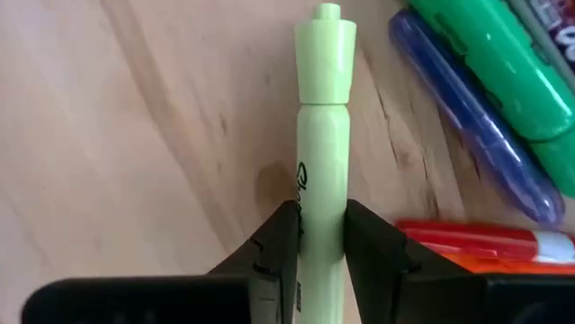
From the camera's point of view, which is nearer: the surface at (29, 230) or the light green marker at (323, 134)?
The light green marker at (323, 134).
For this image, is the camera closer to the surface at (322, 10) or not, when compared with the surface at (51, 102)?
Yes.
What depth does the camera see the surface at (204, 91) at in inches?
4.2 in.
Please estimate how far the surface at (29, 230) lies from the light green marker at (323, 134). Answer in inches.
5.4 in.
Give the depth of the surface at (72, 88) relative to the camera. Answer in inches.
4.4 in.
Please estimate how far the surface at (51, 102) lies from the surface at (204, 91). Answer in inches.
2.4 in.
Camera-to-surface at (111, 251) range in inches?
5.1 in.
